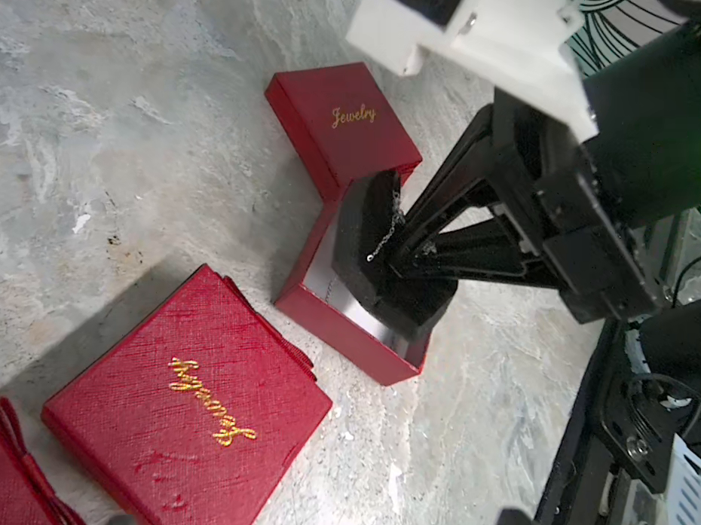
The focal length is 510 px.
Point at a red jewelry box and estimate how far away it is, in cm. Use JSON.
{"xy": [187, 417], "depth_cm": 19.8}
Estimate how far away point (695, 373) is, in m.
0.366
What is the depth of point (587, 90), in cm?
19.3
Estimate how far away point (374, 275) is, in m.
0.258
